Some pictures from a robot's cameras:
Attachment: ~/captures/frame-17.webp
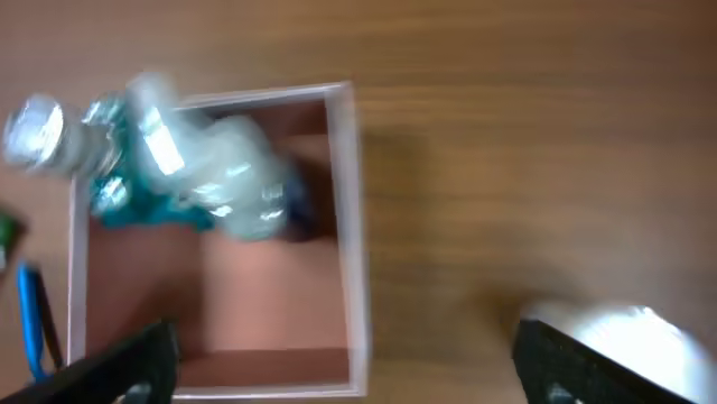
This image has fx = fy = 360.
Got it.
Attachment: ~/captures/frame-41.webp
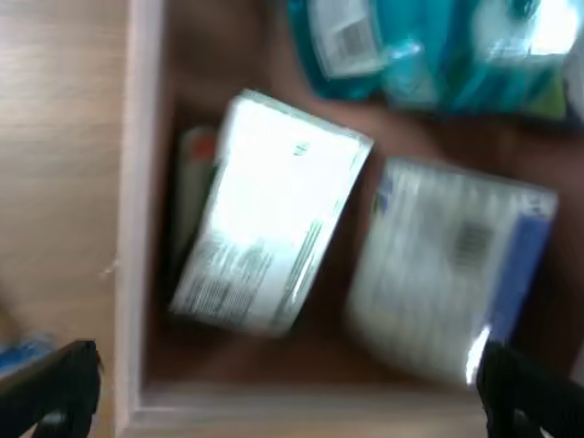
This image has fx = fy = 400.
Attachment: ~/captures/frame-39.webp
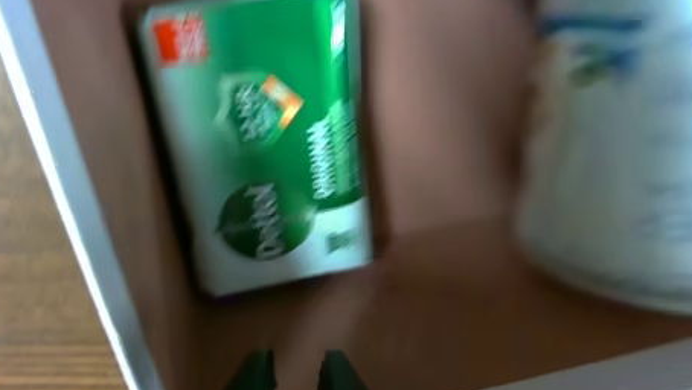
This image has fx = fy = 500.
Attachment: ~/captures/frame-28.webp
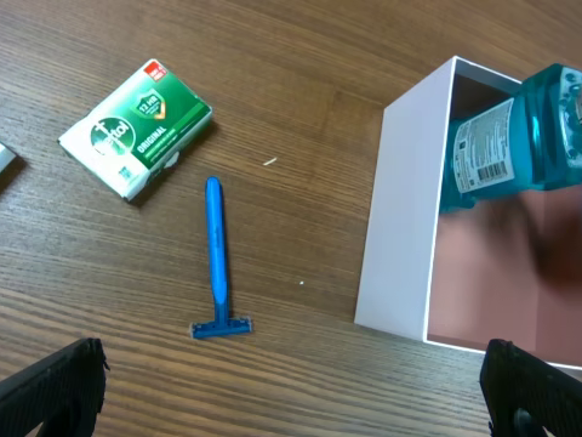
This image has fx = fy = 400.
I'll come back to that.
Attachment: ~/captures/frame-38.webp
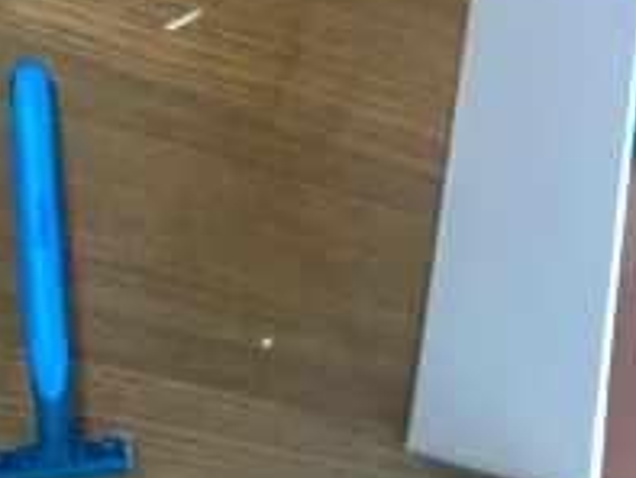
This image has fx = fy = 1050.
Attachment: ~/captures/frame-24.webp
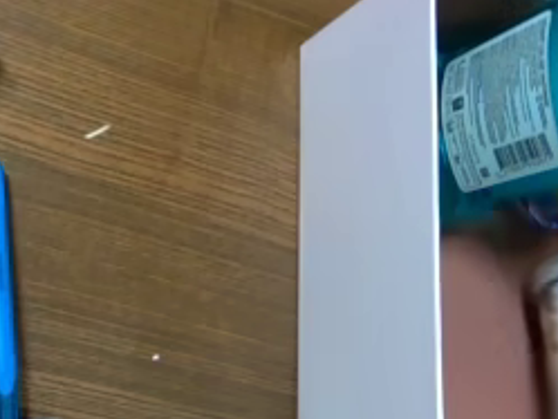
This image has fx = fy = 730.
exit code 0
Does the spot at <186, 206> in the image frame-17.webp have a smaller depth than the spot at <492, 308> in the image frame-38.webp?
Yes.

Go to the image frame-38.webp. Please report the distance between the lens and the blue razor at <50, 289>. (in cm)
27.4 centimeters.

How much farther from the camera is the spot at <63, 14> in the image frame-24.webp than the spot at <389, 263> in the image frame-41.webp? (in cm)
13.0 centimeters.

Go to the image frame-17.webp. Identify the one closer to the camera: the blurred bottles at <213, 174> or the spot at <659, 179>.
The blurred bottles at <213, 174>.

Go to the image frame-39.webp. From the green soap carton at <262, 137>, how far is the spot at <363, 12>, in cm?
5.2 centimeters.

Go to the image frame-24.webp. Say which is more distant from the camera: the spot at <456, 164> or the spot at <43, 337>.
The spot at <456, 164>.

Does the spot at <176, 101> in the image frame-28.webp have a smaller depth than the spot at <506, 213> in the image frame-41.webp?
No.

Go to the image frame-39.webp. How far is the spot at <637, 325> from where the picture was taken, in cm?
13.3 centimeters.

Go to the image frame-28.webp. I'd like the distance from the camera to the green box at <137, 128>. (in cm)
26.1 centimeters.

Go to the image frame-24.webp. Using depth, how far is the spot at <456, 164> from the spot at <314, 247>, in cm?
6.8 centimeters.

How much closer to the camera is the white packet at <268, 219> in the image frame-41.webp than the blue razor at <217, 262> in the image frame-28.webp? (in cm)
12.5 centimeters.

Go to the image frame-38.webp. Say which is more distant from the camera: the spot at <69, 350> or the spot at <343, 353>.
The spot at <343, 353>.

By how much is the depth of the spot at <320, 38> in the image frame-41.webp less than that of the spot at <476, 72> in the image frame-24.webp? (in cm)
17.5 centimeters.

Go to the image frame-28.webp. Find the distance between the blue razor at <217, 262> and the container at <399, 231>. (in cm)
13.0 centimeters.

